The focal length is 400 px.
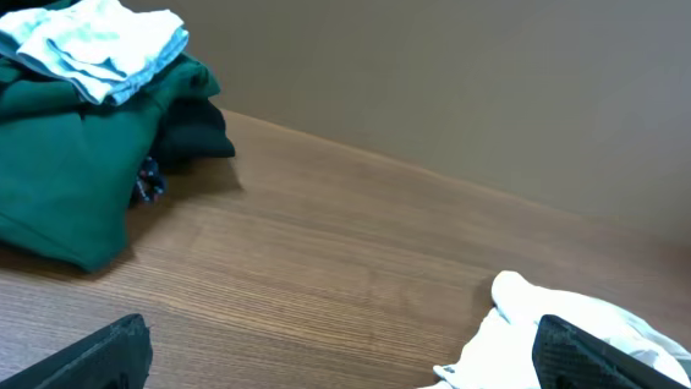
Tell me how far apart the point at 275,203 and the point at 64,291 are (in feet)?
0.691

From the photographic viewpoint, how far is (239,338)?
0.925 feet

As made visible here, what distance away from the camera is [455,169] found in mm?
647

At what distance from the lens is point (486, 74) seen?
0.568 metres

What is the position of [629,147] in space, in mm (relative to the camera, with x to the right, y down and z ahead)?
(448, -74, 620)

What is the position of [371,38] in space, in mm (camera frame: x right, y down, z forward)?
(35, -215, 547)

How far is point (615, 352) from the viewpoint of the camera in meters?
0.072

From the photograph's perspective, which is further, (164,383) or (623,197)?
(623,197)

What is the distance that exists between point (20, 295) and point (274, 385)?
0.579 feet

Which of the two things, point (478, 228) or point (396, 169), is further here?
point (396, 169)

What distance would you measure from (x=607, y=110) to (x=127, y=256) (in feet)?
2.147

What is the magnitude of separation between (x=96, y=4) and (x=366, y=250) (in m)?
0.347

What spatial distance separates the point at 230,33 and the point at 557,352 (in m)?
0.567

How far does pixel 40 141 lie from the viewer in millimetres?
285

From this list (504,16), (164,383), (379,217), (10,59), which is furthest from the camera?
(504,16)

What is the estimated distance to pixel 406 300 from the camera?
1.214 ft

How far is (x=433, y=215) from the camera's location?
522mm

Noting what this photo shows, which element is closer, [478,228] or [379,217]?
[379,217]

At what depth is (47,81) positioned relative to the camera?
30.5 cm

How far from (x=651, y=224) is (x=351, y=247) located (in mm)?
605

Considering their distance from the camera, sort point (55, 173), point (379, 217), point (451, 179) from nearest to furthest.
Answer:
point (55, 173), point (379, 217), point (451, 179)

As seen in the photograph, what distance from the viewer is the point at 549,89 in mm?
577

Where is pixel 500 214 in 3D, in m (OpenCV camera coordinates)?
(0.232, 0.030, 0.591)
